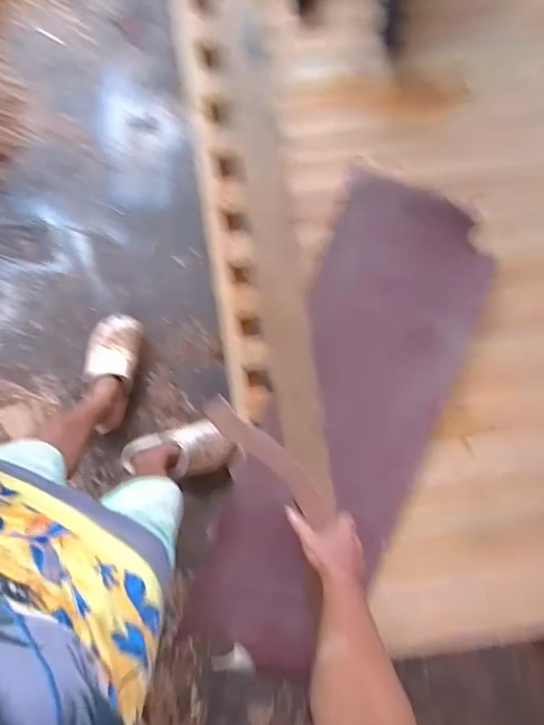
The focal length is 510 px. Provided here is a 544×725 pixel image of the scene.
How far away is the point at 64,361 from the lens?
4.662ft

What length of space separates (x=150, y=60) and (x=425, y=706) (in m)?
1.98

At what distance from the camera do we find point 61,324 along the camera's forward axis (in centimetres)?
141.3

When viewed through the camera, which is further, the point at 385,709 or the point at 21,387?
the point at 21,387

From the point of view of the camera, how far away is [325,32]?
867mm

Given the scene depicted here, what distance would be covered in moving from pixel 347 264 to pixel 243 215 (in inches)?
7.80

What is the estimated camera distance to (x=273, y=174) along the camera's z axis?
82.6cm

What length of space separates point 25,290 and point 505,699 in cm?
186.2

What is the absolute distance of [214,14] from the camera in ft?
2.80

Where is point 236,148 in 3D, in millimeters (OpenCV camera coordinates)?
(-61, -364, 862)

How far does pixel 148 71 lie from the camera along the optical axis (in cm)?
131.7

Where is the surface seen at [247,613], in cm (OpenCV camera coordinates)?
(-4.3, 44.8, 90.5)

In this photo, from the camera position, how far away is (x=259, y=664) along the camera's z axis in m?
0.93

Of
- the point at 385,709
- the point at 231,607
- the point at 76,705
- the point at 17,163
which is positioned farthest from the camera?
the point at 17,163

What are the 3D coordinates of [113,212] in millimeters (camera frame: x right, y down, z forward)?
(-428, -404, 1365)

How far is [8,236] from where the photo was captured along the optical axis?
137.2cm

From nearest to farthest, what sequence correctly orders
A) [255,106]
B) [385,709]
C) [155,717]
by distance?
1. [385,709]
2. [255,106]
3. [155,717]

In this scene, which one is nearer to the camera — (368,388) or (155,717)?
(368,388)

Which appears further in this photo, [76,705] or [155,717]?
[155,717]

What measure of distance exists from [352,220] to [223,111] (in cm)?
29.6

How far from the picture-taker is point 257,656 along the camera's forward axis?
91.9 cm

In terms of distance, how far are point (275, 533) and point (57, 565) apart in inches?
16.22

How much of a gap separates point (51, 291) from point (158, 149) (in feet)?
1.59
